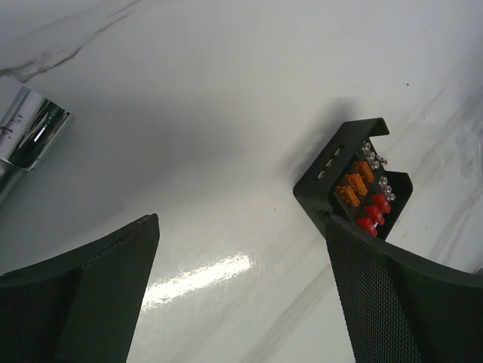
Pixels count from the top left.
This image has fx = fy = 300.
1. Teleop here — fingers closer to the small orange fuse at pixel (363,168) or the tiny orange plastic fuse at pixel (346,192)?
the tiny orange plastic fuse
